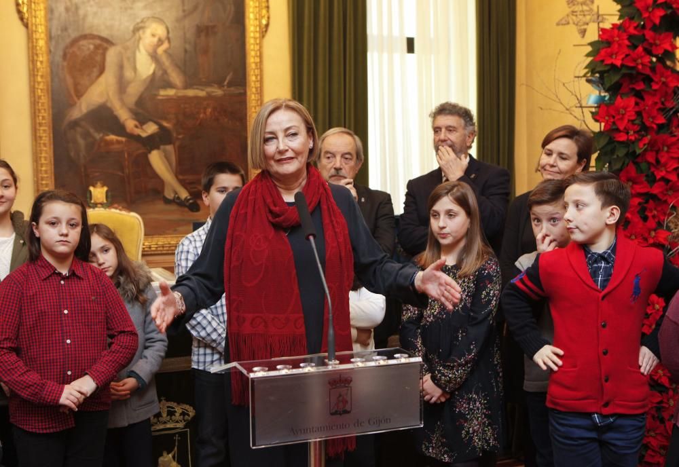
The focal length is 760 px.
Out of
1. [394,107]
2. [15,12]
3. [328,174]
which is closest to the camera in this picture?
[328,174]

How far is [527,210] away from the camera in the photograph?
367 centimetres

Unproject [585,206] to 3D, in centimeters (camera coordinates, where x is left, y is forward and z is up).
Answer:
(-88, 273, 10)

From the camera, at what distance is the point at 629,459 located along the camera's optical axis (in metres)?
2.66

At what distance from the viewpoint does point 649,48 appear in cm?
324

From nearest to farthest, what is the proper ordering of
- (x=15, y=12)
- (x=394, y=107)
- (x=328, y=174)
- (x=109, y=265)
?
1. (x=109, y=265)
2. (x=328, y=174)
3. (x=15, y=12)
4. (x=394, y=107)

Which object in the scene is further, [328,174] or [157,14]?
[157,14]

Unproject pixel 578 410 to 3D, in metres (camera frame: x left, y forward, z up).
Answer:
(-0.84, 2.69, -0.62)

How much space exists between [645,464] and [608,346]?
1034mm

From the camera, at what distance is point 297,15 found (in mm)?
7723

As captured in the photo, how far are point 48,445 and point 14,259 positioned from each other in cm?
86

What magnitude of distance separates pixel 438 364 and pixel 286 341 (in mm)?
1050

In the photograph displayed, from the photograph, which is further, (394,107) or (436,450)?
(394,107)

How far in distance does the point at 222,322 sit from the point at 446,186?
1144mm

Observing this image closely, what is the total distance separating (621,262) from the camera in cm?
271

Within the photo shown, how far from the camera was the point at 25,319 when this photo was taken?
9.41 ft

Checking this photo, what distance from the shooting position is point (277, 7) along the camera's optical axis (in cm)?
776

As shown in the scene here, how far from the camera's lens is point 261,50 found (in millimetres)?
7707

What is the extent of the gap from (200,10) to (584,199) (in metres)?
5.67

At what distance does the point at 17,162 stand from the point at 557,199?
215 inches

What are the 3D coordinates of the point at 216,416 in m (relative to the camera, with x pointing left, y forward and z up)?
(0.52, 3.21, -0.77)

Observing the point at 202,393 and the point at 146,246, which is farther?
the point at 146,246

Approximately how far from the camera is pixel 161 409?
362 cm
